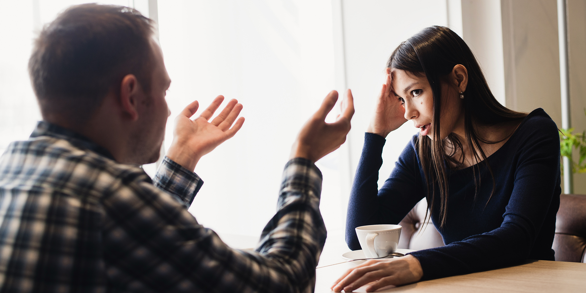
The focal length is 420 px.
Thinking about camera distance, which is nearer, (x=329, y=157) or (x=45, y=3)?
(x=45, y=3)

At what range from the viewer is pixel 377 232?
990 mm

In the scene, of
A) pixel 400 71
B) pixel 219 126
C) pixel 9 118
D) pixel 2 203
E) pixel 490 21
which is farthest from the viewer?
pixel 490 21

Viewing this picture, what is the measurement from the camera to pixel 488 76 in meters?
2.33

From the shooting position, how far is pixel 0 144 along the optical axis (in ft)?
5.90

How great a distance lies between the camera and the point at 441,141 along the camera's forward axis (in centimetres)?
140

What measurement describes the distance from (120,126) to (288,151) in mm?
2435

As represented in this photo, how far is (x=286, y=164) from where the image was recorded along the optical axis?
0.70m

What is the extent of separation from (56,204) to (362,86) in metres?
2.38

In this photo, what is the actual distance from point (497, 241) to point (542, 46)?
87.0 inches

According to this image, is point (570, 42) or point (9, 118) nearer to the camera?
point (9, 118)

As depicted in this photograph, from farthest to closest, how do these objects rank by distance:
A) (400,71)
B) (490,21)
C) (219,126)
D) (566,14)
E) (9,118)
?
(566,14) > (490,21) > (9,118) > (400,71) > (219,126)

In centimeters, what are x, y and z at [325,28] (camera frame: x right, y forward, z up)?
(22, 292, 81)

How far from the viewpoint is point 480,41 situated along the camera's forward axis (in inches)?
89.4

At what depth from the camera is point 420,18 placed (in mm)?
2402

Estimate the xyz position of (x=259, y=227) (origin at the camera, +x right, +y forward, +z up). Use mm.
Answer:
(-248, 3141, -601)

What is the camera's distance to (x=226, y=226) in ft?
10.2

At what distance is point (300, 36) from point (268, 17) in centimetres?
27

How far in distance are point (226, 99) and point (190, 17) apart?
62cm

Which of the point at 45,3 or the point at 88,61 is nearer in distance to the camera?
the point at 88,61

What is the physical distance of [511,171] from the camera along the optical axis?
1221mm

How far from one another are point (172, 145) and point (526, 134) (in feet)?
3.21

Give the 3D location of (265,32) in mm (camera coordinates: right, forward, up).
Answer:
(-199, 3098, 835)
